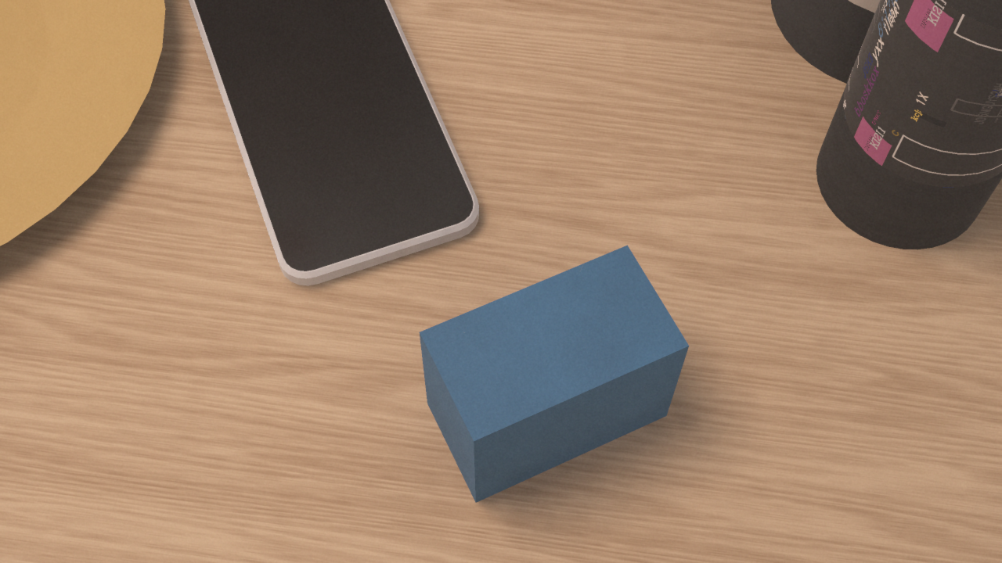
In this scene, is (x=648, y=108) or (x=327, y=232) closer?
(x=327, y=232)

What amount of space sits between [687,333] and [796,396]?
41 mm

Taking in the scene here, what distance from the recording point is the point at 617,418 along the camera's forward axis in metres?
0.383

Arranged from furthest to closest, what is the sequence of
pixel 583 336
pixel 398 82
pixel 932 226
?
pixel 398 82 → pixel 932 226 → pixel 583 336

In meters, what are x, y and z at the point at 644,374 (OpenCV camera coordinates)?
(0.042, 0.027, 0.361)

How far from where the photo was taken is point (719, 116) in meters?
0.462

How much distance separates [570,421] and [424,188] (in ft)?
0.369

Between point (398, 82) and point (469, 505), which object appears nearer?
point (469, 505)

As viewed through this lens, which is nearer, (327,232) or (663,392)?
(663,392)

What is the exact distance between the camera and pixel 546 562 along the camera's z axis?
38.0 centimetres

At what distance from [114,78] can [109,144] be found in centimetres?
3.1

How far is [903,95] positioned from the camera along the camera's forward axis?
375 mm

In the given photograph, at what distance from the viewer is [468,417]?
0.347 meters

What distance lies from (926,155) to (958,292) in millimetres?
63

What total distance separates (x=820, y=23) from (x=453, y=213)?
0.154 m

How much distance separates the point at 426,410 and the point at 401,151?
98 millimetres

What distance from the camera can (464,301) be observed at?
1.390 ft

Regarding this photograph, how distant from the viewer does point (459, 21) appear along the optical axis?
1.586 ft

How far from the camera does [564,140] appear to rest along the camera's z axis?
45.6 cm

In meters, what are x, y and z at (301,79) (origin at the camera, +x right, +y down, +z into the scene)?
(-0.074, -0.075, 0.459)

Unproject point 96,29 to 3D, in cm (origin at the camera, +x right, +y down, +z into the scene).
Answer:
(-15.2, -9.5, 46.6)

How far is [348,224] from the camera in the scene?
429mm

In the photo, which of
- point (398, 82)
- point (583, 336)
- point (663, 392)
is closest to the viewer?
point (583, 336)
